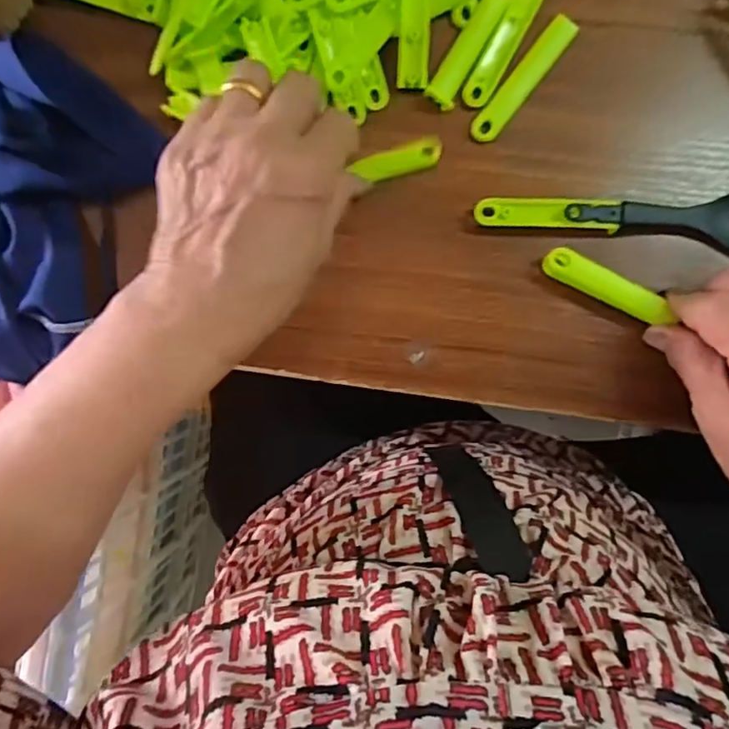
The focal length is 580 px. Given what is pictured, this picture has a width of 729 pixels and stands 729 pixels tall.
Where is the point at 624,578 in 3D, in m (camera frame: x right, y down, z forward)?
(0.132, 0.109, 0.286)

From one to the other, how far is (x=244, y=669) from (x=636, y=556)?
0.216 m

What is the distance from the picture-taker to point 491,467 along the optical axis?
0.337 meters

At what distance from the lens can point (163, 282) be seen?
25.2cm

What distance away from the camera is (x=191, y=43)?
0.318 metres

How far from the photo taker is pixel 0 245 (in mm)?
332

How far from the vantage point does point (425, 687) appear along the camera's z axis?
0.614 feet

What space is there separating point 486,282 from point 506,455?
11.0 centimetres

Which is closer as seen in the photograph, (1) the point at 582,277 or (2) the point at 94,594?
(1) the point at 582,277

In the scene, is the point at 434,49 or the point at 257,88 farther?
the point at 434,49

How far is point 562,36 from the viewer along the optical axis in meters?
0.315

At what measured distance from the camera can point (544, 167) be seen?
1.048ft

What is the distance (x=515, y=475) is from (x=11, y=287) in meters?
0.307

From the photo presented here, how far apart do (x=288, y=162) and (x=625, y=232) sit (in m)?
0.188

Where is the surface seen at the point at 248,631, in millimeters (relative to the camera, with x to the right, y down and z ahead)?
(-46, 106, 225)

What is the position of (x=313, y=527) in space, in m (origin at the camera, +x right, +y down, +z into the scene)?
(-0.028, 0.092, 0.319)

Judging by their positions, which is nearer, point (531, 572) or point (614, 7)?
point (531, 572)

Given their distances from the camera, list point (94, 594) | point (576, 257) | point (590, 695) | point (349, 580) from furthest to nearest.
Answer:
point (94, 594)
point (576, 257)
point (349, 580)
point (590, 695)

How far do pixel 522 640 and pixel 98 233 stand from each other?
308 millimetres

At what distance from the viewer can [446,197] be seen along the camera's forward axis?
0.323 meters

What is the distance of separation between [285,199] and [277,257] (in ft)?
0.082

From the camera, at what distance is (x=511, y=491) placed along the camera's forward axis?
12.41 inches

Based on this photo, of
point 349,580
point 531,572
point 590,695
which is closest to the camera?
point 590,695
